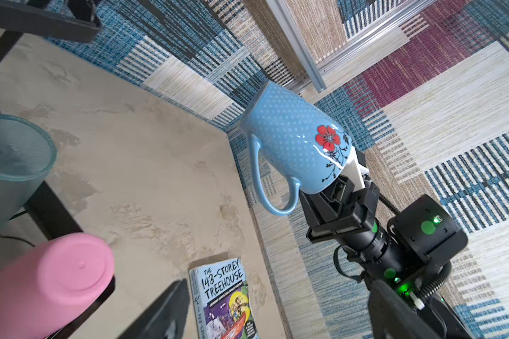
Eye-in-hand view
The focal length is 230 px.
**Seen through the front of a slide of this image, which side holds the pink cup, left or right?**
Left.

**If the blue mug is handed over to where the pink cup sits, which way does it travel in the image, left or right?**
Left.

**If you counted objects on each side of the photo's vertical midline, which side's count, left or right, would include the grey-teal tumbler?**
Left.

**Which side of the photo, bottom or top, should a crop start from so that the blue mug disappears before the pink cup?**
Top.

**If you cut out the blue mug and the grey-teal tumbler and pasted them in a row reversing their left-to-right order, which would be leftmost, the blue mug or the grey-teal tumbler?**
The blue mug.

